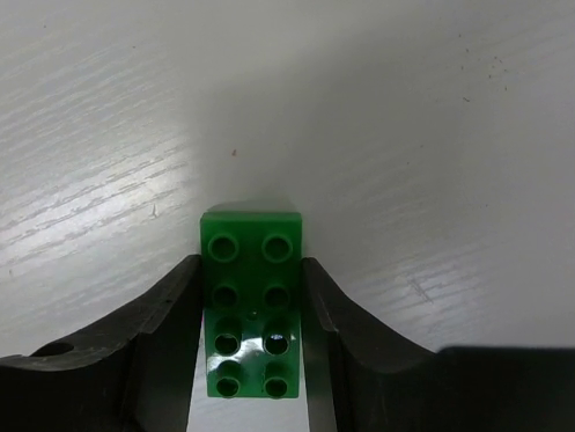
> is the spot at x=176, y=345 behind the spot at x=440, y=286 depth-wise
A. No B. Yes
A.
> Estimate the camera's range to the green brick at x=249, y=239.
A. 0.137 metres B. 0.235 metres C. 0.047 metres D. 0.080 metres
A.
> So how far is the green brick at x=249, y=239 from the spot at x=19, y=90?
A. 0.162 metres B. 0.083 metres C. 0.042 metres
B.
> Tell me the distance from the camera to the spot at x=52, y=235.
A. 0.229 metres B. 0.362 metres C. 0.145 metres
C.
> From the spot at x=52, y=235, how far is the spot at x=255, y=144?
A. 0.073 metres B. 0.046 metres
A.
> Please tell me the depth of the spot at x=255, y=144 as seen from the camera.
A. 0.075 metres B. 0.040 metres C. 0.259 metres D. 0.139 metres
D.
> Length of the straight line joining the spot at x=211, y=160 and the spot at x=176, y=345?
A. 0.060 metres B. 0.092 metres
A.
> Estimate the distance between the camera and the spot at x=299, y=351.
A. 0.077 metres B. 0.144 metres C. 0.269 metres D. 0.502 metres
B.
